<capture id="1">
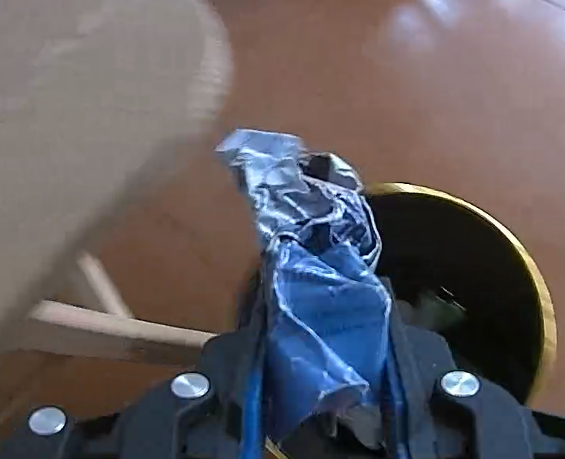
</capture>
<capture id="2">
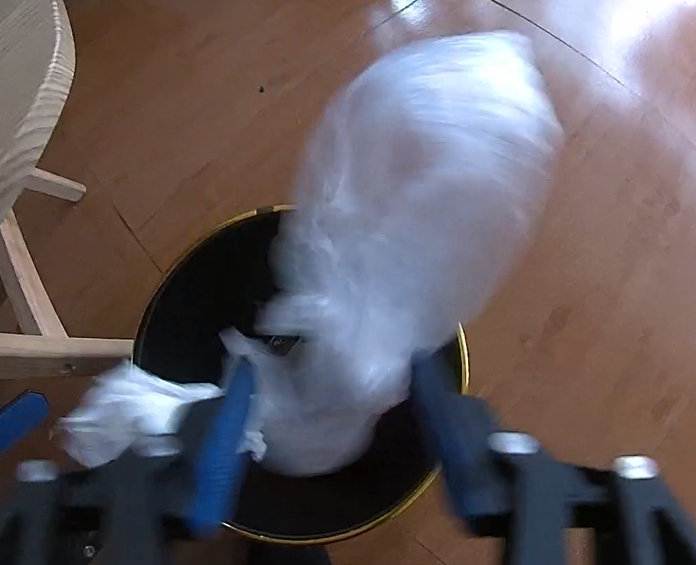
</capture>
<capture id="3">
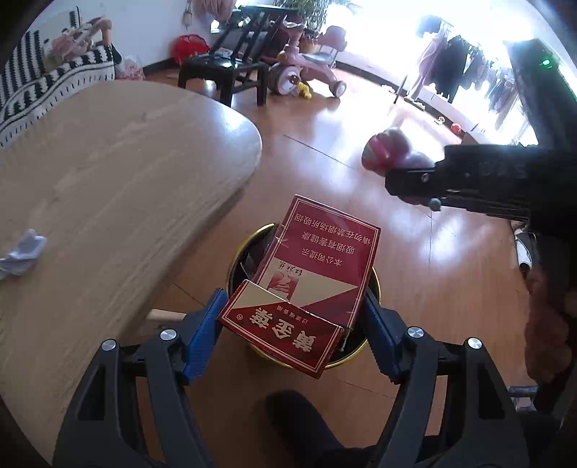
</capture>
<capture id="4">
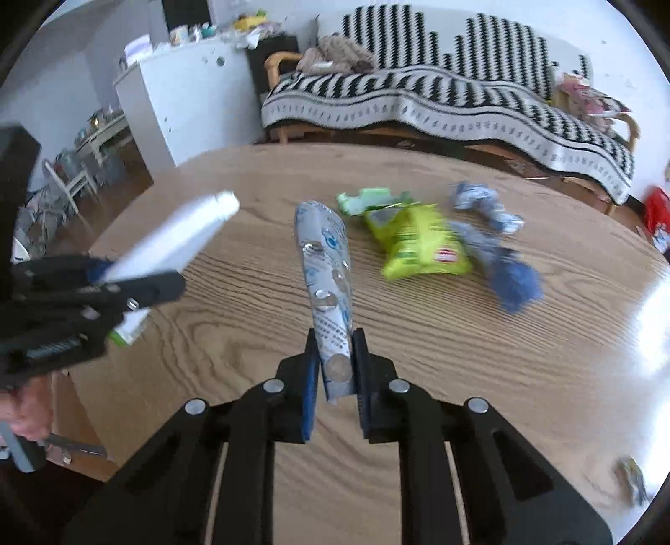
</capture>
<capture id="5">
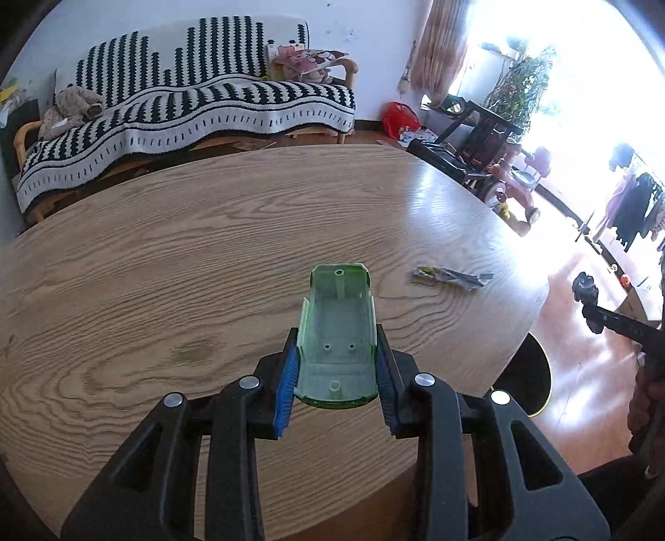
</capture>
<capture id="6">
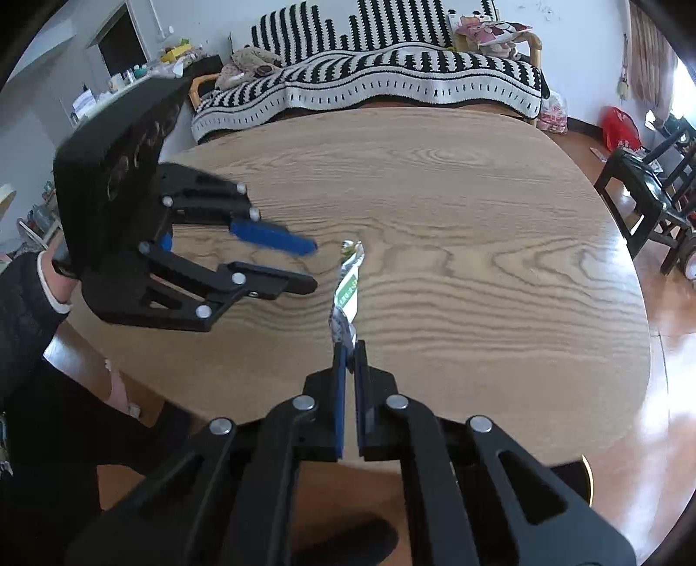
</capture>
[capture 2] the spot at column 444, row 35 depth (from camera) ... 674 mm
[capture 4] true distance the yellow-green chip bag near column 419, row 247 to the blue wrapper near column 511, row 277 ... 79 mm
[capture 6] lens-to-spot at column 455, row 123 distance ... 345 mm
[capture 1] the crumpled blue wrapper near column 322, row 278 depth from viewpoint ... 103 mm
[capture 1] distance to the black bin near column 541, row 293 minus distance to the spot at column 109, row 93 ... 68 mm
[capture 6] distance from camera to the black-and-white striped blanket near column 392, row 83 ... 793 mm
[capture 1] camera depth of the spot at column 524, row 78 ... 700 mm
